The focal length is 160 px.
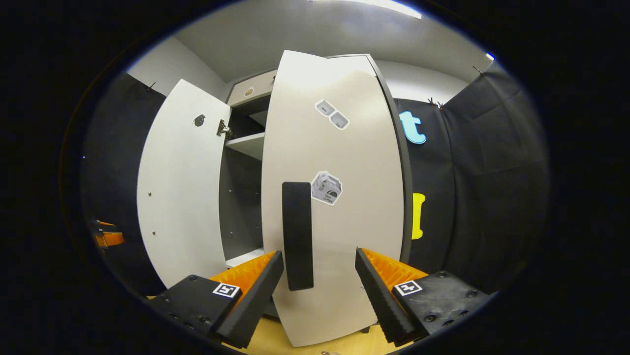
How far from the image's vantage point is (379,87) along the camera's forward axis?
0.32 meters

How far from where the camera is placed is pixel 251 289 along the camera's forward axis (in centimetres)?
7.1

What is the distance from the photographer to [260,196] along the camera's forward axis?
1.999ft

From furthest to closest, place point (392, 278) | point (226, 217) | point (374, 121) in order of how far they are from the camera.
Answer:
1. point (226, 217)
2. point (374, 121)
3. point (392, 278)

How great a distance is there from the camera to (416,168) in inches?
36.66

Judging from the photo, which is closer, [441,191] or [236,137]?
[236,137]

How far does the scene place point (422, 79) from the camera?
1.05 metres

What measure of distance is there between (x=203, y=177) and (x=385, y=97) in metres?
0.52

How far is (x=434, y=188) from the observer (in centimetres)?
88.2

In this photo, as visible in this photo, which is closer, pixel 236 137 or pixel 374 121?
pixel 374 121

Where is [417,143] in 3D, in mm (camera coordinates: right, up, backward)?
(731, 308, -940)

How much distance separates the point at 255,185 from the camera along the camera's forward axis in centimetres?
58.8

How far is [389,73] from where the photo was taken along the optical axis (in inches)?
44.39

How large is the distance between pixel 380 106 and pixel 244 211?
54.9cm

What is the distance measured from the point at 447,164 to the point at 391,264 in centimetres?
120.1

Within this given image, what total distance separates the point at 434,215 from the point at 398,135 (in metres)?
0.96

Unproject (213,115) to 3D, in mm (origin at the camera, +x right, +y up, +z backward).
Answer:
(-312, 229, -369)

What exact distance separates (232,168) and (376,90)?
1.639 feet

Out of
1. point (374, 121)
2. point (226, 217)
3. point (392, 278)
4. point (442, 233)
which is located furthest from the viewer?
point (442, 233)

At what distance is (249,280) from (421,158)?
3.893 ft

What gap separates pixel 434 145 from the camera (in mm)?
901

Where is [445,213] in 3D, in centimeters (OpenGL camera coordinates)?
(93.3, -25.9, -83.3)

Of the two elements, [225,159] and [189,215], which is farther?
[225,159]
